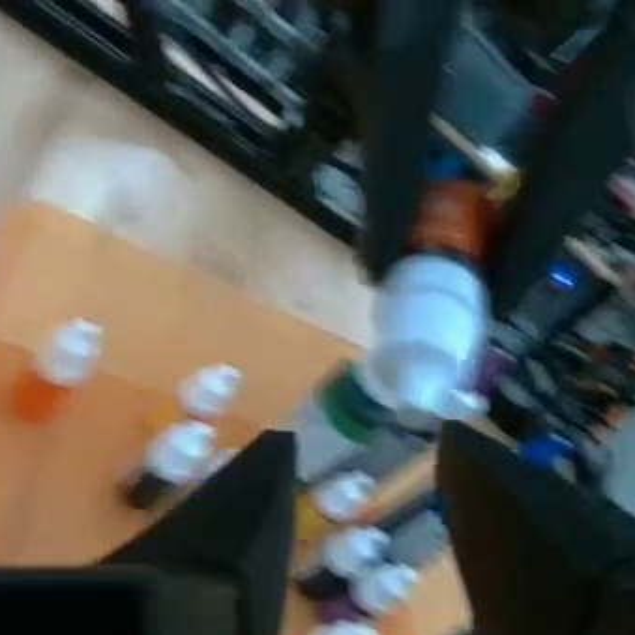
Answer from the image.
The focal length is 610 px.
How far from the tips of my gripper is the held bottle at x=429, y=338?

That's about 0.027m.

